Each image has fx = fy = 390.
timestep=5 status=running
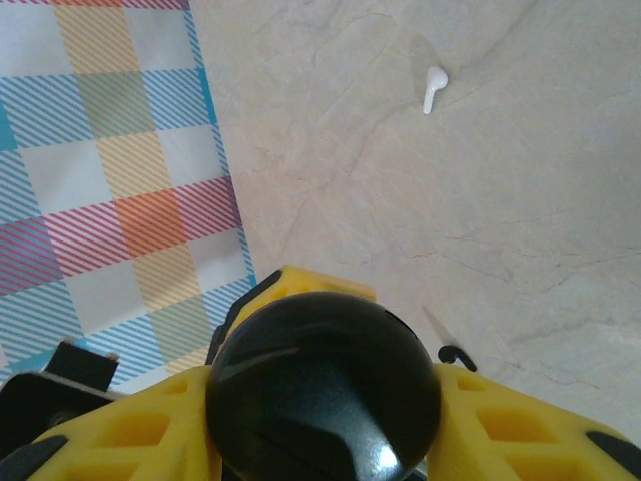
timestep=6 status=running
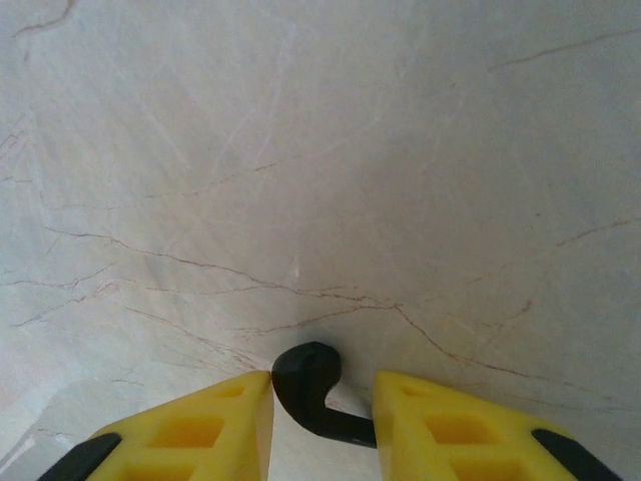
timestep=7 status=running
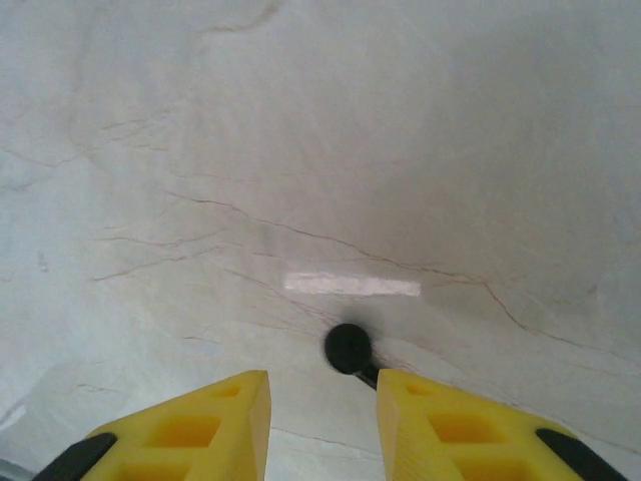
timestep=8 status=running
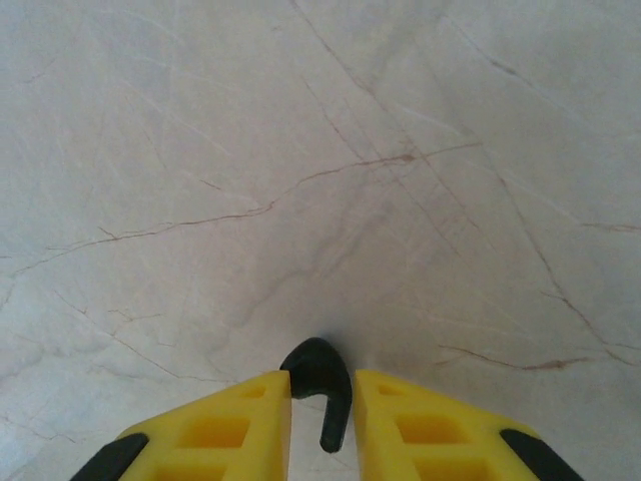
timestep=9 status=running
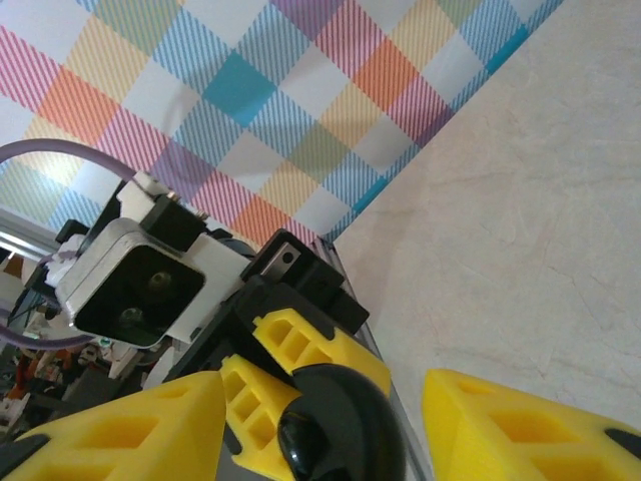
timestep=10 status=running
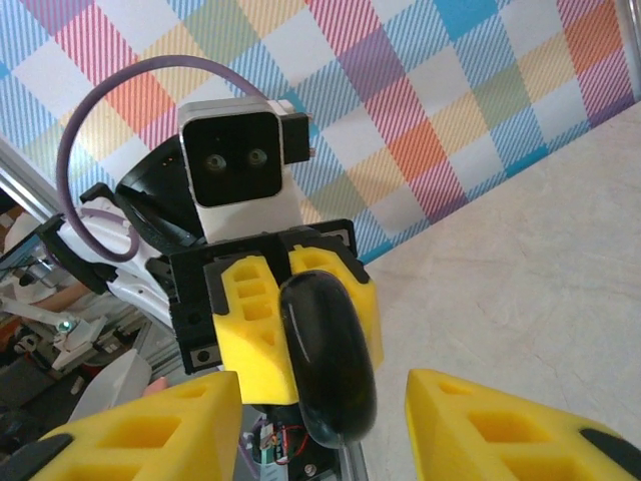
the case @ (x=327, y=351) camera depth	10.1 centimeters
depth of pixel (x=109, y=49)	60.4 centimeters
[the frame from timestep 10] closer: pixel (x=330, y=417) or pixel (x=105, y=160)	pixel (x=330, y=417)
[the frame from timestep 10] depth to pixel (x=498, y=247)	59.5 centimeters
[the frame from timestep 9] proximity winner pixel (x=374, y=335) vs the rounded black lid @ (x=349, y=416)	the rounded black lid @ (x=349, y=416)
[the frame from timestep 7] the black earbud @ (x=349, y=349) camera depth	12.1 centimeters
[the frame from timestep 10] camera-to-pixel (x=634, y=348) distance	38.5 centimeters
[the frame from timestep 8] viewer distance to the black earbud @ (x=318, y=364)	9.9 centimeters
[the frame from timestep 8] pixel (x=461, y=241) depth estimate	8.3 centimeters
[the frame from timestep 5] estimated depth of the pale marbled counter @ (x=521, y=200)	25.2 centimeters
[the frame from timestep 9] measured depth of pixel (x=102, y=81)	58.4 centimeters
